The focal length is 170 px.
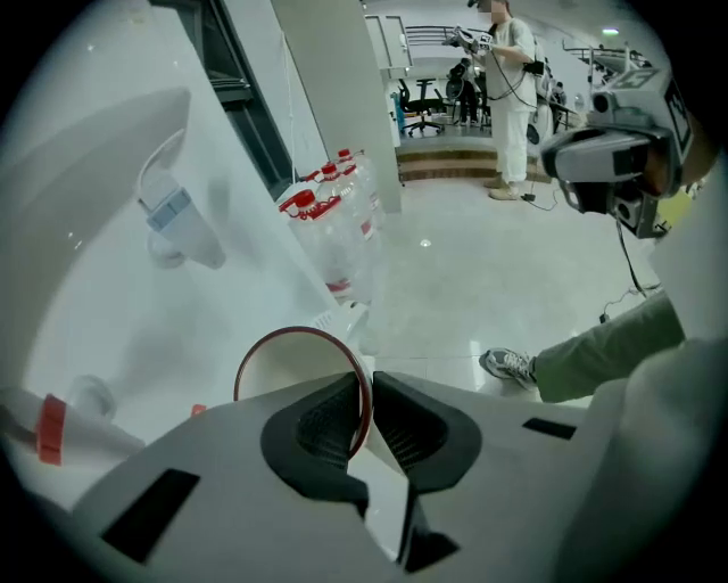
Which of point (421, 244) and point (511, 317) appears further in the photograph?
point (421, 244)

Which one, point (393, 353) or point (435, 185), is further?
point (435, 185)

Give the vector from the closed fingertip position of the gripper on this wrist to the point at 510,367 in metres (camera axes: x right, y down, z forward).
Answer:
(0.491, 0.217, 0.346)

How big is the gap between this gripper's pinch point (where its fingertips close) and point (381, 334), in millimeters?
621

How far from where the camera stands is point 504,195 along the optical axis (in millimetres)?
1088

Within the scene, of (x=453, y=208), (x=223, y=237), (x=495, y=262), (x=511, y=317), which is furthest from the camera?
(x=453, y=208)

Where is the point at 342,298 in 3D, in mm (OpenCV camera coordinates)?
(-93, 40, 697)

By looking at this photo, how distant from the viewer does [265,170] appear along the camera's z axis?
1065 mm

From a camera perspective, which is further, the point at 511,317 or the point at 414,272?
the point at 414,272

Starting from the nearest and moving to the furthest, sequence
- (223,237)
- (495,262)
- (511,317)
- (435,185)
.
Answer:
(223,237)
(511,317)
(495,262)
(435,185)

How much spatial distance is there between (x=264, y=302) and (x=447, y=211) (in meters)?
1.371

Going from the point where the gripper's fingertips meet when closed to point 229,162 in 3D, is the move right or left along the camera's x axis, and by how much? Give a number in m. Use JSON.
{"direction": "left", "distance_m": 0.130}

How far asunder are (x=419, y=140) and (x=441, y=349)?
2647 millimetres

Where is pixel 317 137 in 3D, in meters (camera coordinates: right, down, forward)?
(-0.315, -1.006, 0.889)

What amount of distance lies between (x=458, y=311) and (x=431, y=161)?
1941mm

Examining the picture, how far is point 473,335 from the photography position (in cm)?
61.2

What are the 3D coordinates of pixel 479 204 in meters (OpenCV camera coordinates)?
(0.916, -0.684, 1.147)

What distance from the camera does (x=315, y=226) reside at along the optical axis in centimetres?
48.5

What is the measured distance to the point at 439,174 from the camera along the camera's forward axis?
1555mm

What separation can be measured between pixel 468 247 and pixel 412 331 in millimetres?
620

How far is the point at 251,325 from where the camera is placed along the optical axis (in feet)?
0.524

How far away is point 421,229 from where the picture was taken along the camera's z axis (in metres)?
1.090

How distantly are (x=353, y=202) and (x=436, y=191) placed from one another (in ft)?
3.587

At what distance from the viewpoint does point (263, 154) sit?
0.963 meters

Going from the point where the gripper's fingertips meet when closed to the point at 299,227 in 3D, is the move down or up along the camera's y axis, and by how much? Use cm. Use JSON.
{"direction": "up", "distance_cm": 24.7}

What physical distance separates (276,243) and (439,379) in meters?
0.649

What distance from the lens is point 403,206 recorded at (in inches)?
52.24
